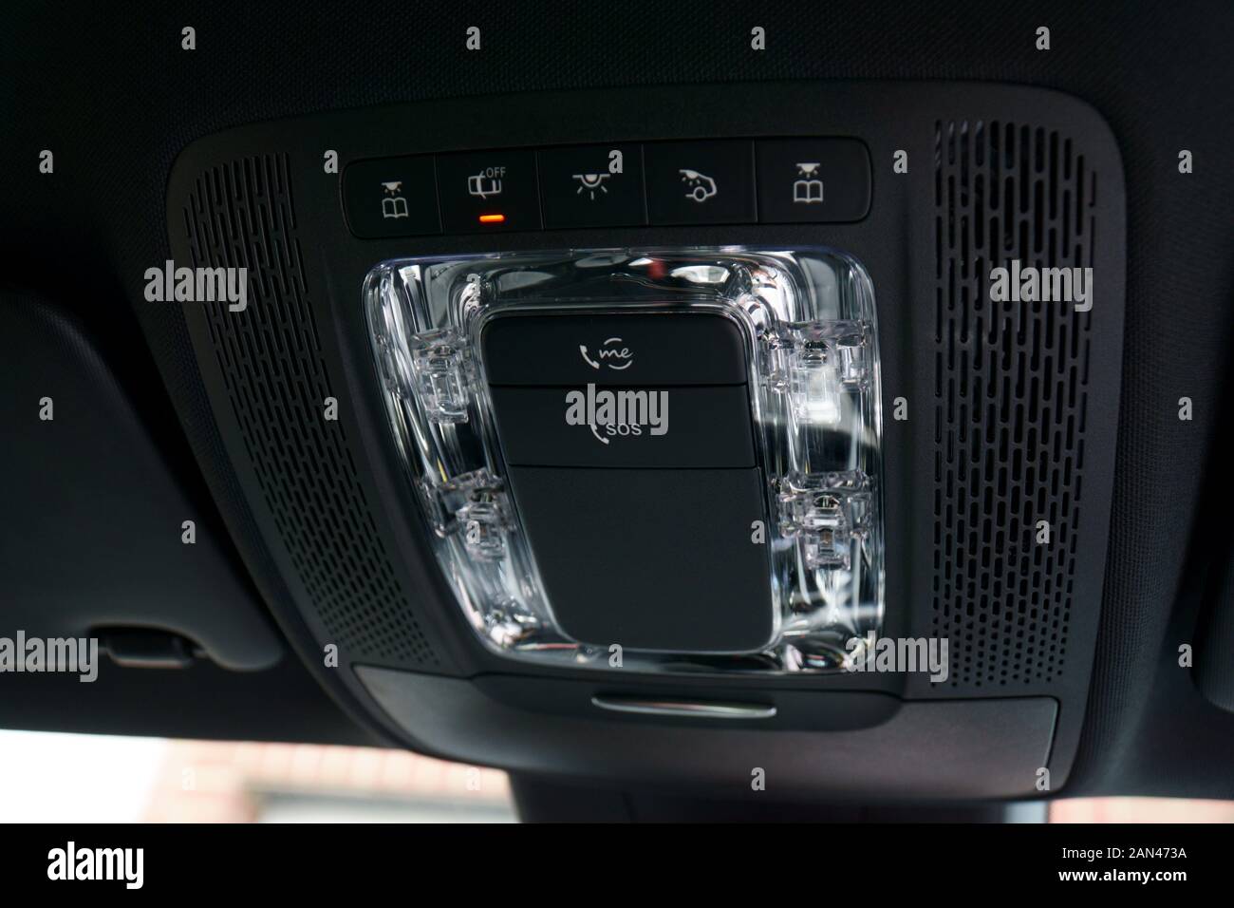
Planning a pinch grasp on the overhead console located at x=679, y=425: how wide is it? approximately 21.3cm
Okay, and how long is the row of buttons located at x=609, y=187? approximately 11.1cm
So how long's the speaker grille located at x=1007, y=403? approximately 12.2cm
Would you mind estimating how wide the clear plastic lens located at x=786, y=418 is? approximately 12.1cm
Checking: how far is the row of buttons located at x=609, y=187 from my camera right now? approximately 34.6cm
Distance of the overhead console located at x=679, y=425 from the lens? approximately 37.3cm
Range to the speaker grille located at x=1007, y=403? approximately 35.9cm
